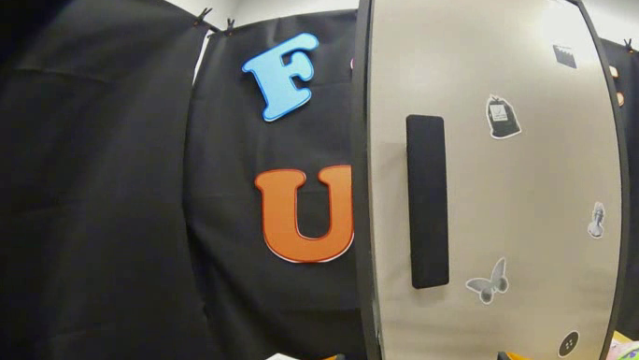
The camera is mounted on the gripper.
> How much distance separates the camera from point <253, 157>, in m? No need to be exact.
I'd say 0.89 m.
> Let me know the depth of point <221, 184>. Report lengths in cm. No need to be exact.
88 cm from the camera.
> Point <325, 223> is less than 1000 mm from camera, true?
yep
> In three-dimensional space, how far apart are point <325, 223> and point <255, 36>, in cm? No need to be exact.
The distance is about 80 cm.
